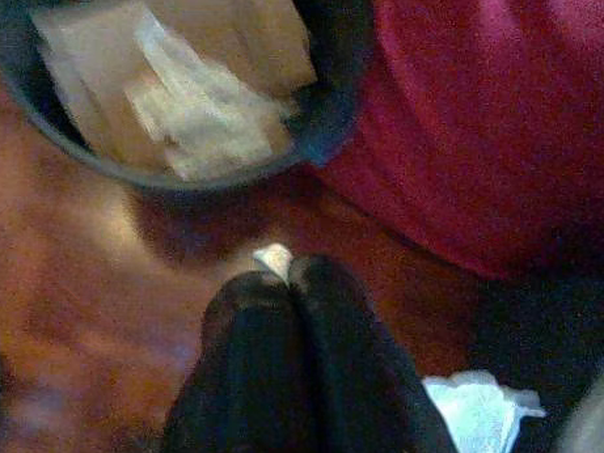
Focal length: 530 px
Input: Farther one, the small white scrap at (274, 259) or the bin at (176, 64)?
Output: the bin
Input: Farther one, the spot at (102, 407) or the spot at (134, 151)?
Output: the spot at (102, 407)
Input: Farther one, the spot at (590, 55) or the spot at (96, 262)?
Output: the spot at (96, 262)
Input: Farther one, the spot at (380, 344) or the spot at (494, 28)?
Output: the spot at (494, 28)
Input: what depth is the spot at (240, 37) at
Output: 51 centimetres
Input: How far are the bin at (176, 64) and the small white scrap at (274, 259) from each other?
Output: 43 centimetres
